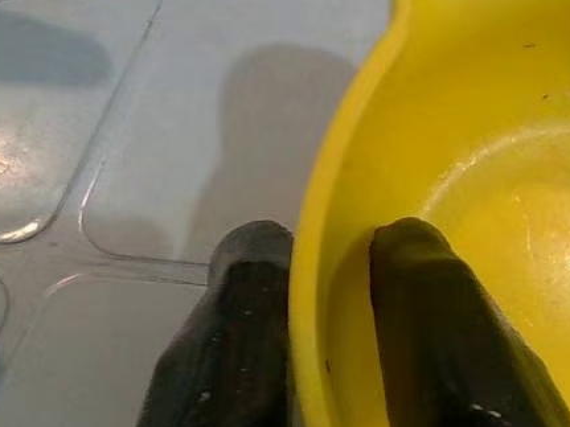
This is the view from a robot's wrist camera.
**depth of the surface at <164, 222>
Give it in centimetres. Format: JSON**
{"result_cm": 11.0}

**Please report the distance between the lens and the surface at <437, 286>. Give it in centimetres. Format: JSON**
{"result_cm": 6.9}

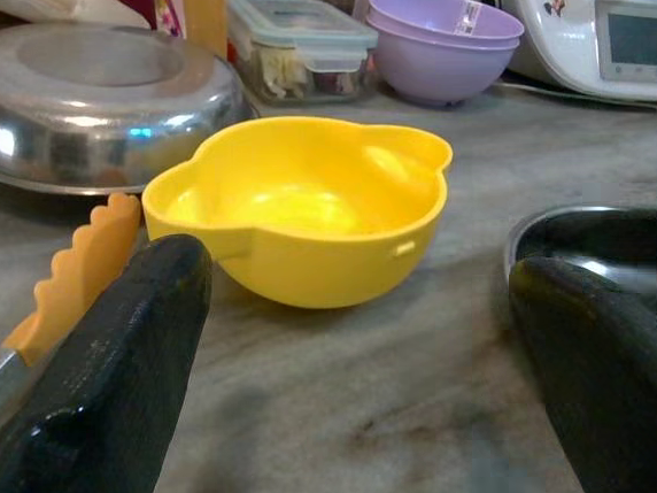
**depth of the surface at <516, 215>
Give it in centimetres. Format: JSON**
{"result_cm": 27.1}

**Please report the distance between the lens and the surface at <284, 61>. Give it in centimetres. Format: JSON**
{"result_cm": 35.6}

